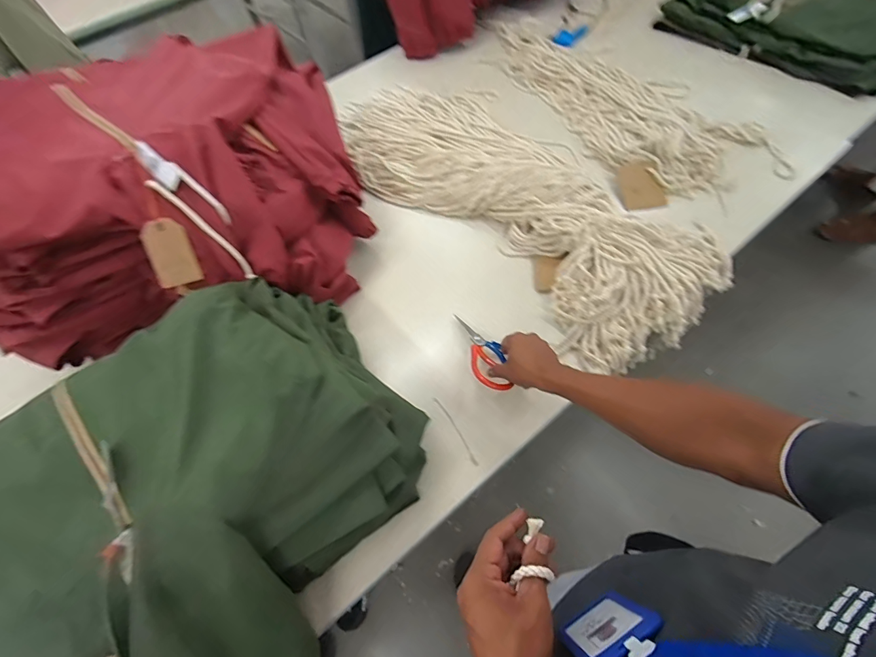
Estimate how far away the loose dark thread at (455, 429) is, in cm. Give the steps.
Edge pixels: (436, 397), (478, 465)
True size ~ 13.2 cm
Apparent size = sqrt((478 - 436)**2 + (465 - 397)**2) = 80 px
Focal length ~ 410 px
Distance = focal length * true size / apparent size = 410 * 13.2 / 80 = 67.7 cm
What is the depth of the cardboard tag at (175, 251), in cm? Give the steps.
Edge pixels: (155, 219), (186, 292)
True size ~ 12.4 cm
Apparent size = sqrt((186 - 155)**2 + (292 - 219)**2) = 79 px
Distance = focal length * true size / apparent size = 410 * 12.4 / 79 = 64.4 cm
